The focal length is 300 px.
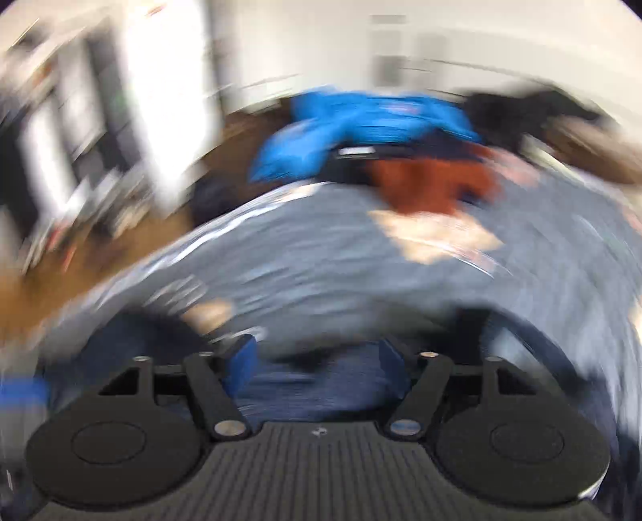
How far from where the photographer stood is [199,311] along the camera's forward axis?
15.21 inches

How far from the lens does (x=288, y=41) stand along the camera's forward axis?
163.7cm

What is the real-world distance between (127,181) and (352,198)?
1.640m

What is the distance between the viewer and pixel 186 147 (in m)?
1.490

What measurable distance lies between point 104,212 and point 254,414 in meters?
1.855

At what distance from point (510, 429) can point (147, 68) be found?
5.848 feet

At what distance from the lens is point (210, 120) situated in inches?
58.38

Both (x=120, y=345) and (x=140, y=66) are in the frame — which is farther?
(x=140, y=66)

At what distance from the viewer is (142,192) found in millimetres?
1649

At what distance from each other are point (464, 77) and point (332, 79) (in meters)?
0.929

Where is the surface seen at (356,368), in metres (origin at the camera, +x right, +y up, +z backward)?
(0.037, -0.092, -0.273)

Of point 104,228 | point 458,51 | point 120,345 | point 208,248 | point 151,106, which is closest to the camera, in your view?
point 120,345

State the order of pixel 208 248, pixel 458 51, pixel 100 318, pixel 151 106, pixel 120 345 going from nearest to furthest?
pixel 120 345
pixel 100 318
pixel 208 248
pixel 458 51
pixel 151 106

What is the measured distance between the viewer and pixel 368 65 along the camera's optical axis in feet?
4.778

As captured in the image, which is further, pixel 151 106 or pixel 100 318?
pixel 151 106

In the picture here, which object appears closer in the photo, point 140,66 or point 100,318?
point 100,318

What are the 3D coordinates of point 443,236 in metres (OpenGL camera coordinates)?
(0.214, 0.060, -0.480)

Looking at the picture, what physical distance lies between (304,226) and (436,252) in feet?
0.763

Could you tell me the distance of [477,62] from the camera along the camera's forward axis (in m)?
0.969

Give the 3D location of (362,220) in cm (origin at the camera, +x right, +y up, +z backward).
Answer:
(8.1, 9.3, -53.5)

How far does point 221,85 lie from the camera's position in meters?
1.463

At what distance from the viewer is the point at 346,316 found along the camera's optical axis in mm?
363

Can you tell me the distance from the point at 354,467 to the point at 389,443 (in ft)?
0.033
